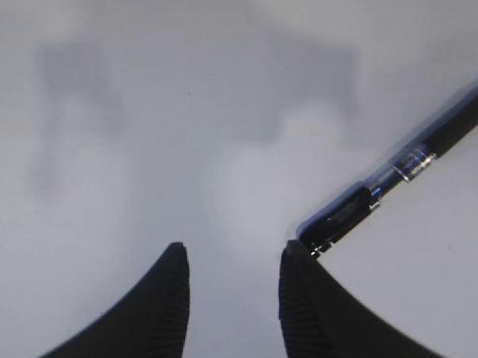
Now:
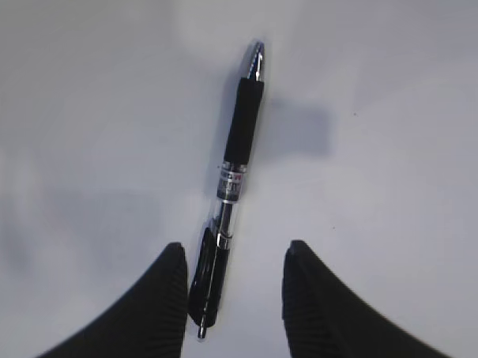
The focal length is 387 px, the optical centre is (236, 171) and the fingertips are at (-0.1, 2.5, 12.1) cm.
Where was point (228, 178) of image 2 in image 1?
[422, 162]
